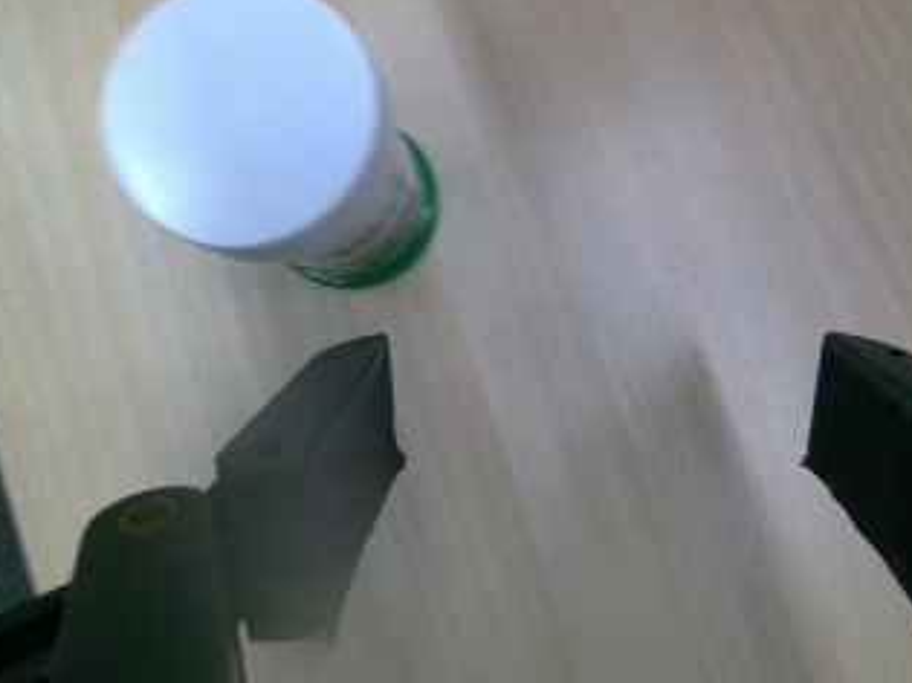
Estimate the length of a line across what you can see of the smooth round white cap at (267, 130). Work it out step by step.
True size ~ 4.0 cm
Edges: (129, 38), (353, 187)
Size in pixels = sqrt((353 - 129)**2 + (187 - 38)**2) = 269 px
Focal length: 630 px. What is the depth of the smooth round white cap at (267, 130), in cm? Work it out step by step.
Depth = focal length * true size / size in pixels = 630 * 4.0 / 269 = 9.4 cm
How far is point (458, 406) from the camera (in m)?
0.143
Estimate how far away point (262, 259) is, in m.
0.093
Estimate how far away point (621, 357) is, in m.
0.143
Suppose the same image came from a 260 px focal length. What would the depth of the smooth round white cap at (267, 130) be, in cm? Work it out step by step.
Depth = focal length * true size / size in pixels = 260 * 4.0 / 269 = 3.9 cm
